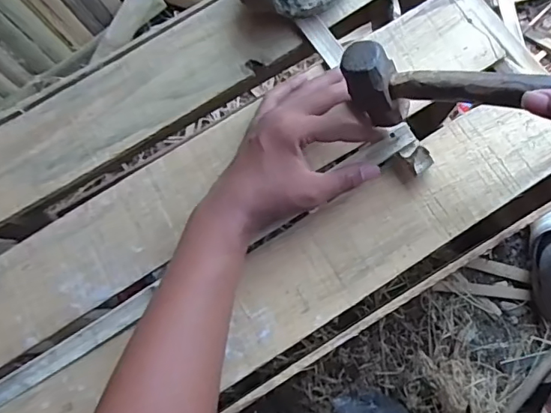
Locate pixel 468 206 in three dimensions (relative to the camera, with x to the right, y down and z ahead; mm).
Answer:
(177, 0, 441)

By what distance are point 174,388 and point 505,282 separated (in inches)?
22.15

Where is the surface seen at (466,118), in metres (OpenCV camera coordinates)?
(0.182, -0.083, 0.456)

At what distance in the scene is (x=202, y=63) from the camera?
1.704ft

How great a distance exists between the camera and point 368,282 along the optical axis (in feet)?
1.480

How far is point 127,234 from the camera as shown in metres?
0.509

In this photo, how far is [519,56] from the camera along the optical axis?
0.734 m

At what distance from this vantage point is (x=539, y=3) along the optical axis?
2.587 feet

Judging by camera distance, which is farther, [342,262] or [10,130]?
[10,130]

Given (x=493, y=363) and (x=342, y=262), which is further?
(x=493, y=363)

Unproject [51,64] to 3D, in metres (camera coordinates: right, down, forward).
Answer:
(-0.337, -0.223, 0.866)

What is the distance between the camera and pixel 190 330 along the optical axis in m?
0.391

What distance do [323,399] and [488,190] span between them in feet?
1.451

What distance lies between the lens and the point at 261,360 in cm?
46.2

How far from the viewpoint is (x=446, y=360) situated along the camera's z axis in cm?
72.0

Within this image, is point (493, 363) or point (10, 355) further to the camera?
point (493, 363)

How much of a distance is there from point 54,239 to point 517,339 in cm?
62.9

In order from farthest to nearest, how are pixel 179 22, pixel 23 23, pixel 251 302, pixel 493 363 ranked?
1. pixel 23 23
2. pixel 493 363
3. pixel 179 22
4. pixel 251 302

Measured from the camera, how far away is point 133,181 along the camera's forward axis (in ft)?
1.681

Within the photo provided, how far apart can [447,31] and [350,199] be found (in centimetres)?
19.3

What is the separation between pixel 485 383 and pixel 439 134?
42.8 centimetres

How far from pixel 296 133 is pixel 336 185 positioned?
56 mm

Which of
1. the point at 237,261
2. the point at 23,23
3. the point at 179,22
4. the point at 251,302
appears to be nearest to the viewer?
the point at 237,261
